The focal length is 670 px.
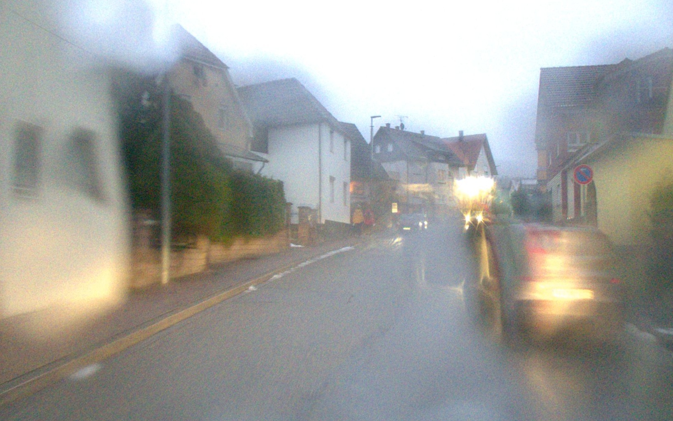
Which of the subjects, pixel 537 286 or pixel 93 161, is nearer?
pixel 537 286

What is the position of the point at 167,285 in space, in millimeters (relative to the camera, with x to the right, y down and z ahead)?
(-3208, 1348, 12744)

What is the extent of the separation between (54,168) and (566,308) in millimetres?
7410

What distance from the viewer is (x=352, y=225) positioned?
3994 cm

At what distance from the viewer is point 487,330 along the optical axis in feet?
30.6

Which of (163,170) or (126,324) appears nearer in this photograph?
(126,324)

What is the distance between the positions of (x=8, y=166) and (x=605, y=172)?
20627mm

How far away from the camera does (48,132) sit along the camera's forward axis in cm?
955

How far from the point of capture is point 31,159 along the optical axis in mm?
9408

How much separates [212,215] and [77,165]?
4.62m

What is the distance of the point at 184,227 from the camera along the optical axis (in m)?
14.8

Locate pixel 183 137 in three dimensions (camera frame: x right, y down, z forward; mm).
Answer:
(-3476, -1579, 15226)

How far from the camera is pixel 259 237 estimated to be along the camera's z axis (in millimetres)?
21376

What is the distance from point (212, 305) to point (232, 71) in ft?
76.0

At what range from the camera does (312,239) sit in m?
30.4

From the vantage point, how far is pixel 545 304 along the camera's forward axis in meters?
9.15

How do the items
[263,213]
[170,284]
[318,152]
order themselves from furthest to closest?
[318,152] → [263,213] → [170,284]

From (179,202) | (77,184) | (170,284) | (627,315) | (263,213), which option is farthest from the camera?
(263,213)

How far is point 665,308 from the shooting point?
11.0 m

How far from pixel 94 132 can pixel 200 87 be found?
2156 cm

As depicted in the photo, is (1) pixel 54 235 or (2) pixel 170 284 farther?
(2) pixel 170 284

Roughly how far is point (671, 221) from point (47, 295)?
14390 mm

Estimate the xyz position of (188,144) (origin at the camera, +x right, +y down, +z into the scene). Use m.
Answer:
(-3.33, -1.42, 15.13)
